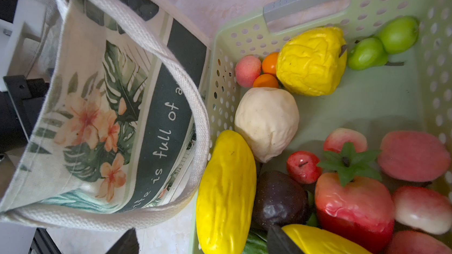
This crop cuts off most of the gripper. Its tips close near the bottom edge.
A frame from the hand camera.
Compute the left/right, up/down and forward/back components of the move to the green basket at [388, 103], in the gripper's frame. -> right: 19.7 centimetres, then up: 2.8 centimetres, then forward: 11.9 centimetres
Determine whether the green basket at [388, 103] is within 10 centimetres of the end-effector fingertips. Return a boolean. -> false
